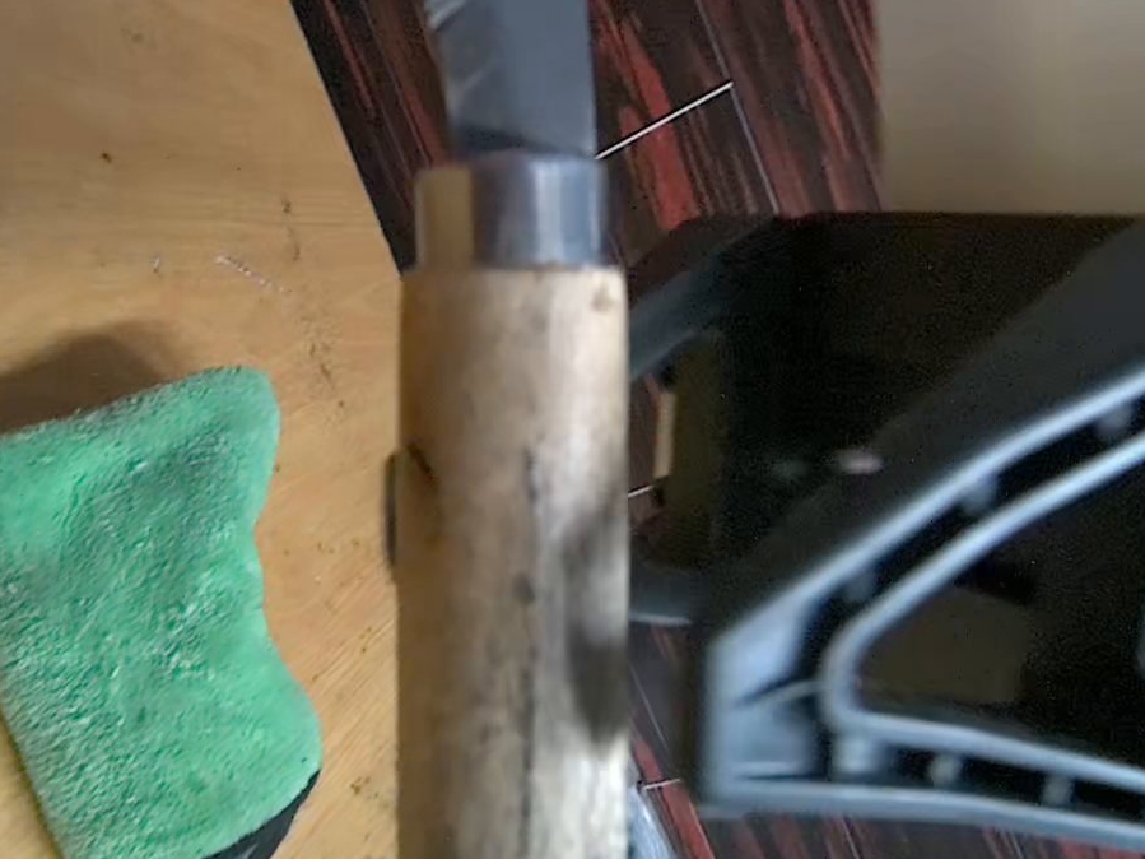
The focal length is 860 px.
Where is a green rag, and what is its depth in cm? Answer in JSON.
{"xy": [96, 516], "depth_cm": 26.4}
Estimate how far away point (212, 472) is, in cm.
29.2
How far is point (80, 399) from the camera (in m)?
0.333
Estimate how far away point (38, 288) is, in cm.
33.1
